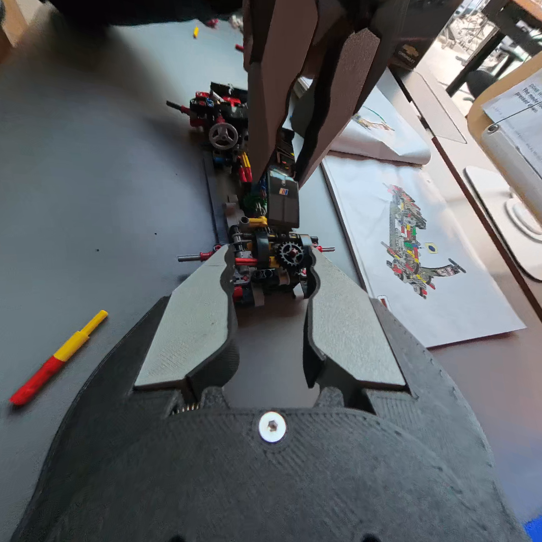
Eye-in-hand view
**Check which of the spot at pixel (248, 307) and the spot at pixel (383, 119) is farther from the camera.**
the spot at pixel (383, 119)

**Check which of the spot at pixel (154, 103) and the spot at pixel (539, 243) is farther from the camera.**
the spot at pixel (539, 243)

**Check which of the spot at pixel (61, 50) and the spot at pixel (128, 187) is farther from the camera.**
the spot at pixel (61, 50)

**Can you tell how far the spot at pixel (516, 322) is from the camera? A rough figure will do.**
0.26 meters

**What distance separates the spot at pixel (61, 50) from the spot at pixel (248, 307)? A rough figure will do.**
0.33 meters

